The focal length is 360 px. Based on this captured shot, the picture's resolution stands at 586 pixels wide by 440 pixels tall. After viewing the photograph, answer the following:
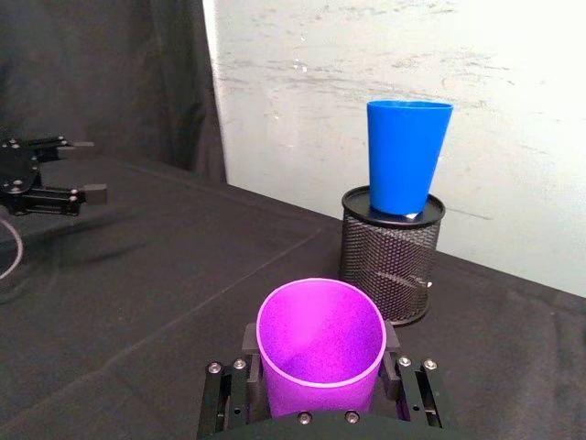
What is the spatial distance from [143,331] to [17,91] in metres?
0.648

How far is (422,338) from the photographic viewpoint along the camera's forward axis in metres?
0.293

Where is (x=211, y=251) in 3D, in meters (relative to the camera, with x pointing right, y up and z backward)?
(-0.095, -0.036, -0.422)

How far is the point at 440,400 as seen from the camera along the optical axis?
0.413ft

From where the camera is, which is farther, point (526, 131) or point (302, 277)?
point (526, 131)

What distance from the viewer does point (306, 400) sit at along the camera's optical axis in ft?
0.425

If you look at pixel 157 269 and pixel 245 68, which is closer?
pixel 157 269

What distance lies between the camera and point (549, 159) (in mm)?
544

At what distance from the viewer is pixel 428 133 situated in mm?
251

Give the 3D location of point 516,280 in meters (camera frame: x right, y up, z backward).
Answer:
(0.233, -0.062, -0.371)

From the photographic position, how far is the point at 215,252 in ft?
1.378

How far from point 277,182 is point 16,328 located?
2.340 ft

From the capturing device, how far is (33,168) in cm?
32.5

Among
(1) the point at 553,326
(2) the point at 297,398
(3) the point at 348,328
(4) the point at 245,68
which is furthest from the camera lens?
(4) the point at 245,68

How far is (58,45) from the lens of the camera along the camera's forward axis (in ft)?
2.311

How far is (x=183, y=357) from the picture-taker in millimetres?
271

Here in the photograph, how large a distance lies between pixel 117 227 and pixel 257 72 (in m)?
0.568

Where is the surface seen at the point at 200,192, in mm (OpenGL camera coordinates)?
(-152, 46, -601)

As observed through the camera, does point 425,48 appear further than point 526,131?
Yes

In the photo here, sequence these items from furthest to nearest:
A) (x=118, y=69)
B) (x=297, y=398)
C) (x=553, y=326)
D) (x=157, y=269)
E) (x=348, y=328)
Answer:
(x=118, y=69), (x=157, y=269), (x=553, y=326), (x=348, y=328), (x=297, y=398)

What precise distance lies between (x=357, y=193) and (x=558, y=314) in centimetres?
21.1

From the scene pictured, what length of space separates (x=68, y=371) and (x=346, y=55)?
26.91 inches

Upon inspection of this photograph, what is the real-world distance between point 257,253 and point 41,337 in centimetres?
21.6
